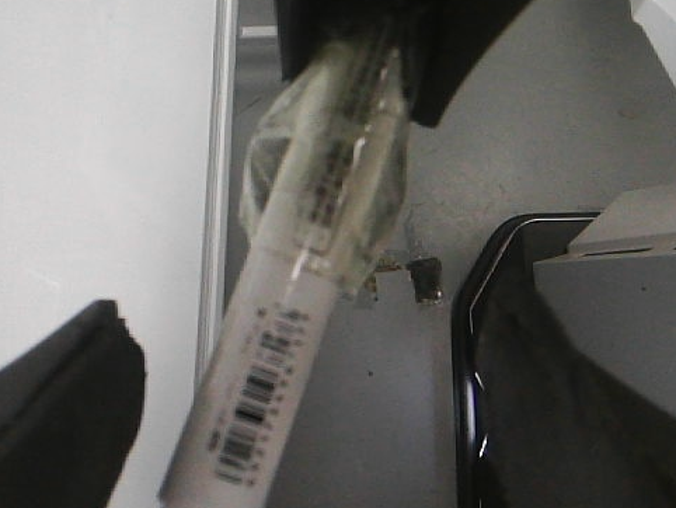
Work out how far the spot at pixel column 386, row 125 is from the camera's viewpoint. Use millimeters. 110 millimeters
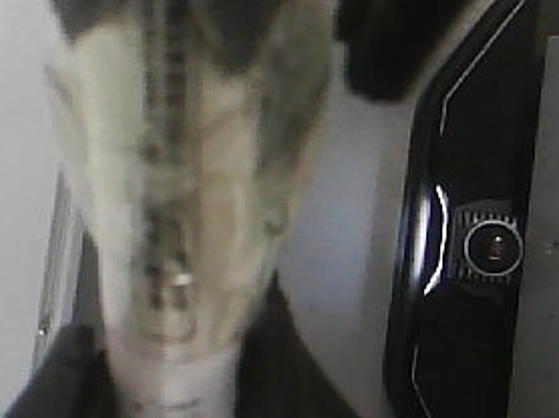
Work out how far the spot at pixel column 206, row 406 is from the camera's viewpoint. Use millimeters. 113 millimeters
